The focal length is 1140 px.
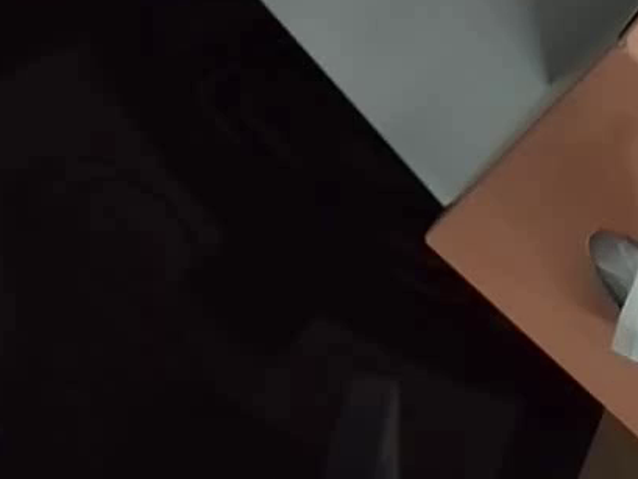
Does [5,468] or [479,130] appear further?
[5,468]

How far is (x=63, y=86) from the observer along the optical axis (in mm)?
650

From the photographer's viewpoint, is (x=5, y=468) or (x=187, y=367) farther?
(x=187, y=367)

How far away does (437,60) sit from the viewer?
51.7 cm

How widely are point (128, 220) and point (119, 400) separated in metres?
0.099

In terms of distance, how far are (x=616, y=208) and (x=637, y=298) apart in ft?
0.112

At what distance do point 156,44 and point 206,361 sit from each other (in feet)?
0.599

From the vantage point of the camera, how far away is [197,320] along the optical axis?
0.653 meters

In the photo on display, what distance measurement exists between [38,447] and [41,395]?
26mm

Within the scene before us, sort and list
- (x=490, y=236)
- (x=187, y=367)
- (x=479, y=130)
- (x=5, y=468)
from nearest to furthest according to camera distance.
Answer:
(x=490, y=236)
(x=479, y=130)
(x=5, y=468)
(x=187, y=367)

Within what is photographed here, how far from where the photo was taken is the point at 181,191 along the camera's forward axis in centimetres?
66.7

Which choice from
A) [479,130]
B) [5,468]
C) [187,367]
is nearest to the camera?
[479,130]

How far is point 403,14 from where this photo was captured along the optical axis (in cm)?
51.3

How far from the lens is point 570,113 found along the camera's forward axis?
0.346 meters

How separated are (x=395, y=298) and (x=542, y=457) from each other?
131 millimetres

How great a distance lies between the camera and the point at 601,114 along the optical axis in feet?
1.116

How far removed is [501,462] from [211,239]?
0.213 meters

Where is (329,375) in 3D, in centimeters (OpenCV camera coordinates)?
(0.7, 8.0, 67.9)

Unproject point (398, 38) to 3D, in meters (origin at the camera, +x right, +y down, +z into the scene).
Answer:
(0.037, -0.091, 0.522)

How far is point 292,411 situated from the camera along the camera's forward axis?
2.196 feet

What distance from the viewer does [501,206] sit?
381 mm

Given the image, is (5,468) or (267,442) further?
(267,442)

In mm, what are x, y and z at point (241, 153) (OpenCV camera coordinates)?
(-43, -50, 687)
